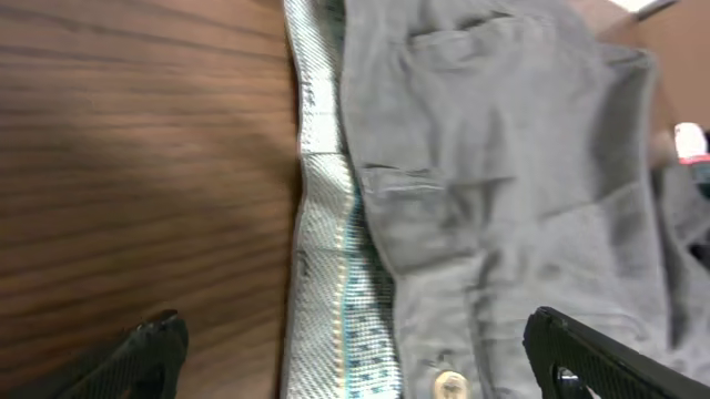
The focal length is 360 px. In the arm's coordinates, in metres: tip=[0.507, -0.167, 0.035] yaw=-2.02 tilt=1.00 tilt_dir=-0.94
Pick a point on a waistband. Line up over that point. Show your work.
Waistband: pixel (333, 276)
Where the gripper would land: (289, 330)
Error right in the picture ~ 0.015 m
Error up in the picture ~ 0.019 m
Picture right, in the arm's axes = (cos(yaw), sin(yaw)) = (cos(-2.02), sin(-2.02)) = (-0.434, -0.901)
Picture up, in the arm's axes = (-sin(yaw), cos(yaw)) = (0.901, -0.434)
Move = error right * picture right + error up * picture up = 0.015 * (-0.434, -0.901) + 0.019 * (0.901, -0.434) = (0.011, -0.022) m
Target = tip + move = (0.507, -0.167) + (0.011, -0.022) = (0.518, -0.189) m
Length of the move = sqrt(0.011**2 + (-0.022)**2) = 0.025 m
Lined up to begin with (within 0.02 m)? 0.025 >= 0.02, so no
